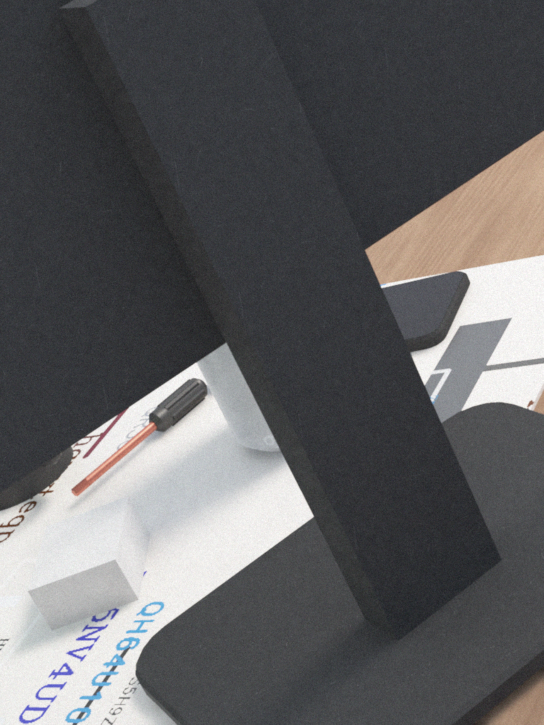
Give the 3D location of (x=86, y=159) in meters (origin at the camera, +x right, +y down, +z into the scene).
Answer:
(-0.064, -0.070, 0.494)

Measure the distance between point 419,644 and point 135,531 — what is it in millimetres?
210

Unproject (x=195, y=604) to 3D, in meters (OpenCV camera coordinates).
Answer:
(-0.034, 0.109, 0.649)

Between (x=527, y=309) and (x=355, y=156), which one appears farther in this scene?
(x=527, y=309)

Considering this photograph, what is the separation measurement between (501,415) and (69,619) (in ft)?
0.755

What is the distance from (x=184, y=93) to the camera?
47.8cm

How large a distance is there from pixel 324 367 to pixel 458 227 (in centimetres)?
42.4

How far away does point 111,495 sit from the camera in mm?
801

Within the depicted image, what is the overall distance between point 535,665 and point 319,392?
128 millimetres

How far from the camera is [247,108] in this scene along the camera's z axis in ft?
1.608

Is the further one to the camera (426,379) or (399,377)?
(426,379)

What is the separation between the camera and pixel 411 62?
548mm

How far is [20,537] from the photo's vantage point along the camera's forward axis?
31.66 inches

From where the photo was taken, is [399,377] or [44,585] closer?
[399,377]

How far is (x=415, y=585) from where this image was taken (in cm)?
56.4

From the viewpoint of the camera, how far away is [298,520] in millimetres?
695

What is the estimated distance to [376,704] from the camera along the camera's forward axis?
538 mm
